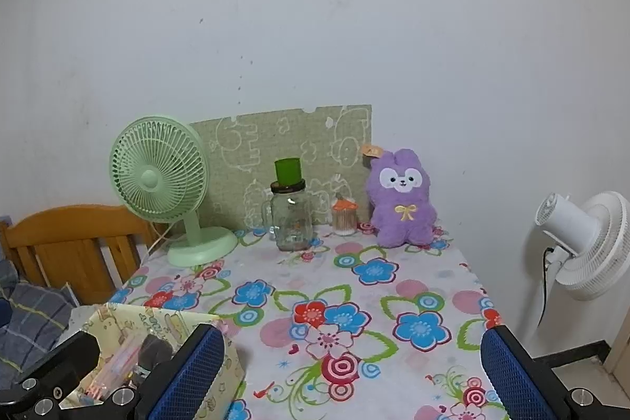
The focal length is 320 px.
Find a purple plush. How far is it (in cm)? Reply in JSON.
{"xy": [399, 184], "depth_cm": 66.1}
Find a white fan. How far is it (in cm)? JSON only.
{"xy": [597, 236], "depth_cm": 60.1}
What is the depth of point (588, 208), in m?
0.663
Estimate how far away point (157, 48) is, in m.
0.591
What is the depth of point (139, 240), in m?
0.795
